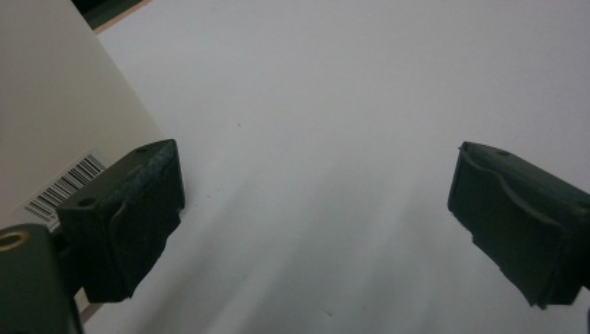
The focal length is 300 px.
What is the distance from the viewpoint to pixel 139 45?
0.323 m

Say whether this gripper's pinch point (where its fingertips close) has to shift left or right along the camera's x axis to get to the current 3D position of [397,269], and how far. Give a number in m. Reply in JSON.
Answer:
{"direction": "right", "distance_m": 0.030}

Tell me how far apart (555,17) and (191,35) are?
0.305m

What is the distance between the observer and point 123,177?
0.240ft

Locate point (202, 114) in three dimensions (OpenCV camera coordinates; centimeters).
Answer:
(-6.5, -3.7, 21.4)

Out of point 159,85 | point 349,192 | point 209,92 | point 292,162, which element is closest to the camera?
point 349,192

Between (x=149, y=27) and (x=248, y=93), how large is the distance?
0.725 ft

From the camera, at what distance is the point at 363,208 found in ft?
0.454

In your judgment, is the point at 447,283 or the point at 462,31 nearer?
the point at 447,283

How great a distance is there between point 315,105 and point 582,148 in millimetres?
135

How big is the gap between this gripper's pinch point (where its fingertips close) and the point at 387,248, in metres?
0.041

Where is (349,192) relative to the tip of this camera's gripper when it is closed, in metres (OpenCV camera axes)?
(0.017, 0.006, 0.033)

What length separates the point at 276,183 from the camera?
15.9 centimetres

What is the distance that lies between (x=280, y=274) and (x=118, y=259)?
7.3cm

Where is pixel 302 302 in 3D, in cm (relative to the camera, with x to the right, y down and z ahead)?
(0.4, 5.3, 11.7)

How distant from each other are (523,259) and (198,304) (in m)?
0.114

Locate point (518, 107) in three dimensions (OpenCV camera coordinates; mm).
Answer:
(119, -31, 159)

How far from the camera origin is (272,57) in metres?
0.246

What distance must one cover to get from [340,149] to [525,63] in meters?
0.126

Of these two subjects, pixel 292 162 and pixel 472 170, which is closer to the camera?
pixel 472 170

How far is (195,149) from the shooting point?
190 mm

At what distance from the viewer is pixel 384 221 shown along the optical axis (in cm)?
13.2

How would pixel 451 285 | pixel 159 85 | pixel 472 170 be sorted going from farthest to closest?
pixel 159 85 > pixel 451 285 > pixel 472 170

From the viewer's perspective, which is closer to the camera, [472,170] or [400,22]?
[472,170]

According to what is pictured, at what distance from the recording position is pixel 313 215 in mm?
142

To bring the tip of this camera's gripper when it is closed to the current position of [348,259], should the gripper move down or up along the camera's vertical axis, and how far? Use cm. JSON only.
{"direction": "down", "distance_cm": 3.2}

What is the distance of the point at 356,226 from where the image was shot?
133 mm
